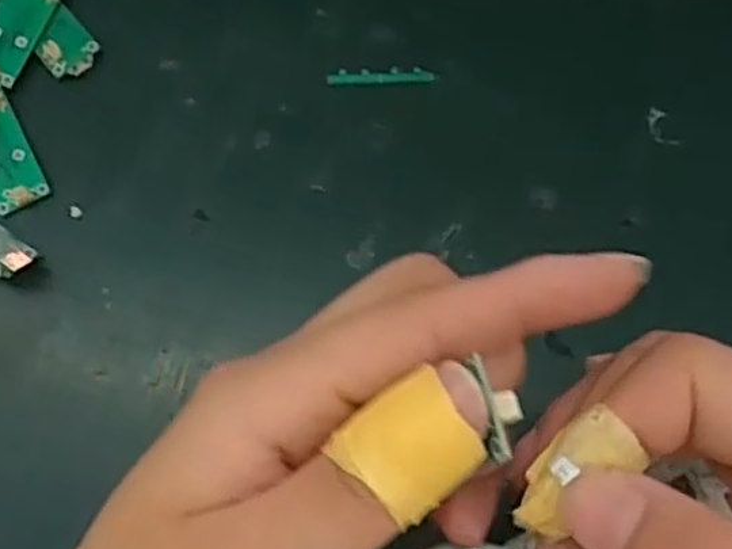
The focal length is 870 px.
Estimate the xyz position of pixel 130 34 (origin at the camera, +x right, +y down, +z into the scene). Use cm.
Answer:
(-8.5, -8.7, 31.3)

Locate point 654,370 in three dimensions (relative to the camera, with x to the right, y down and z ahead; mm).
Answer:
(53, 18, 161)

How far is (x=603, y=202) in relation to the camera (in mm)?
304

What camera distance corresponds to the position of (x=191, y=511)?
0.151m

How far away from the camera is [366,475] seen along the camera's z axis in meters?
0.146

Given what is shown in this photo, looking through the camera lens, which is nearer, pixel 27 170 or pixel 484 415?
pixel 484 415

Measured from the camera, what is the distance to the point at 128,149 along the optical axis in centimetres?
30.2

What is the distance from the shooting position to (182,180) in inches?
11.79

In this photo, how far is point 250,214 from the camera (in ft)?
0.976

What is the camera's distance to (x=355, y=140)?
30.6cm

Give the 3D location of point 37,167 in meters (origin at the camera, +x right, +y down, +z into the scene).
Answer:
(-0.114, -0.037, 0.299)

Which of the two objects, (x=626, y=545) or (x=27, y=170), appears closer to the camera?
(x=626, y=545)

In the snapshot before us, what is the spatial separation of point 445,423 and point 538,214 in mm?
167

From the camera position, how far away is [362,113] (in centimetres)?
30.8

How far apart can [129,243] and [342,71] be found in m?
0.096

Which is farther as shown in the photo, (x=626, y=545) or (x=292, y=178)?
(x=292, y=178)

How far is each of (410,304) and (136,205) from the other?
164mm

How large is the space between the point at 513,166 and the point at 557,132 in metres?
0.020

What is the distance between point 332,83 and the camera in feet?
1.018

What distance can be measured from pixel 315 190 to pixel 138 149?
64 mm
